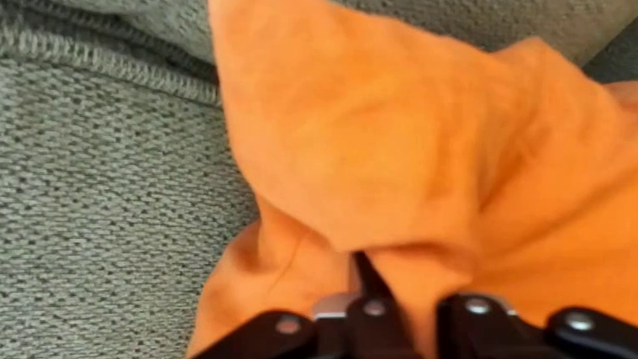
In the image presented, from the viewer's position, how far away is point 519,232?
0.591 ft

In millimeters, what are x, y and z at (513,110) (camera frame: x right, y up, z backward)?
(53, 19, -173)

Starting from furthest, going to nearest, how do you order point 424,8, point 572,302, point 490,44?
point 490,44 → point 424,8 → point 572,302

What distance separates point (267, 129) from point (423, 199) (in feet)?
0.13

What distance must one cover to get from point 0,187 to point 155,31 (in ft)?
0.23

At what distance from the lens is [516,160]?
0.18 meters

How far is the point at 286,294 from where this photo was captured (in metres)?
0.17

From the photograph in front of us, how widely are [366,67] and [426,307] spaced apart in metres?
0.06

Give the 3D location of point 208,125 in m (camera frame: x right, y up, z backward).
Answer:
(-0.041, 0.020, -0.227)

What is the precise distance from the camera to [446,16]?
0.699ft

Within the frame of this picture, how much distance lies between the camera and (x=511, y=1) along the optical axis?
0.728 ft

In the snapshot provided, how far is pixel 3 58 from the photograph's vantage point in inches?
6.76

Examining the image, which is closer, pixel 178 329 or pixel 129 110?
pixel 129 110

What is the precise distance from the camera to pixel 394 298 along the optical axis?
5.29 inches

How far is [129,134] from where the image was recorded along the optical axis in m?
0.20

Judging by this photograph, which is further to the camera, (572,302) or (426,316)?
(572,302)

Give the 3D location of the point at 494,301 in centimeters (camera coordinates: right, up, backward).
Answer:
(3.7, -2.6, -13.1)

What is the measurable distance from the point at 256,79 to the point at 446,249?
6.2cm

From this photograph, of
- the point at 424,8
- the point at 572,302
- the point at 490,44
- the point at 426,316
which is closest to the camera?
the point at 426,316

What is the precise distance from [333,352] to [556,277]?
0.09 m

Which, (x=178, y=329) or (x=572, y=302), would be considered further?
(x=178, y=329)

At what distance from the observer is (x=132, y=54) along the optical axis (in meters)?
0.21

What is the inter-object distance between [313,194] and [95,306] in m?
0.10
